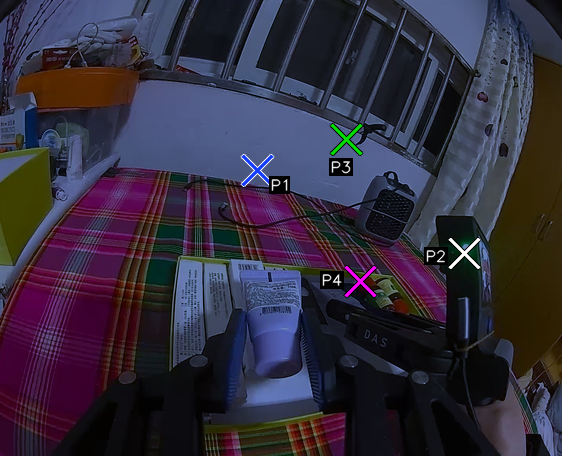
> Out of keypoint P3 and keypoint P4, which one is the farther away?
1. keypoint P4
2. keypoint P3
2
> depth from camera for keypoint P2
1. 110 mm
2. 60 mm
1
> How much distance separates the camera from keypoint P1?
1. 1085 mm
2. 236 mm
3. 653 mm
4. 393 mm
3
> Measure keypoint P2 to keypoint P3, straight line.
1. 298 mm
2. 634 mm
2
